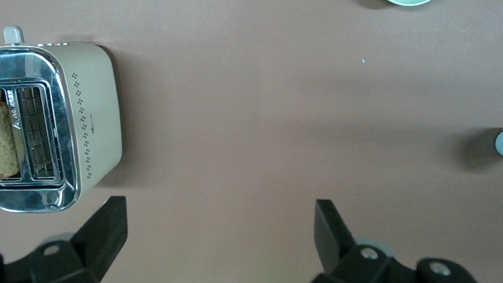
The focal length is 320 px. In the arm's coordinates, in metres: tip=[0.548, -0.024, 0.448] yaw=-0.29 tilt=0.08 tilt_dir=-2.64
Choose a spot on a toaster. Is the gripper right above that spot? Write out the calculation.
Toaster: at (55, 87)
Spot straight below the gripper: (248, 94)
Gap right in the picture ≈ -0.261 m
Gap up in the picture ≈ 0.040 m
Picture right, in the arm's axes = (cos(yaw), sin(yaw)) = (cos(-0.29), sin(-0.29)) = (0.958, -0.286)
Picture up, in the arm's axes = (-sin(yaw), cos(yaw)) = (0.286, 0.958)
Move = gap right · picture right + gap up · picture up = -0.261 · (0.958, -0.286) + 0.040 · (0.286, 0.958) = (-0.239, 0.113) m
Goal = tip + move = (0.548, -0.024) + (-0.239, 0.113) = (0.309, 0.089) m
Distance to move = √((-0.239)² + 0.113²) = 0.264 m
Lined up (within 0.02 m)? 0.264 ≥ 0.02, so no
